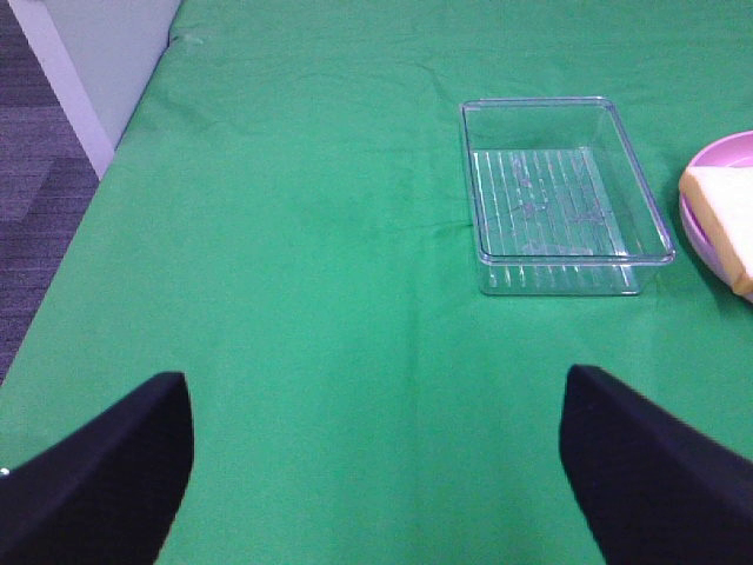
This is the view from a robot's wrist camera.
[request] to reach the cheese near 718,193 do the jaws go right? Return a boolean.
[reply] true
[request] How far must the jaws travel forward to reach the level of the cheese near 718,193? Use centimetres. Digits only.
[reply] 31.8
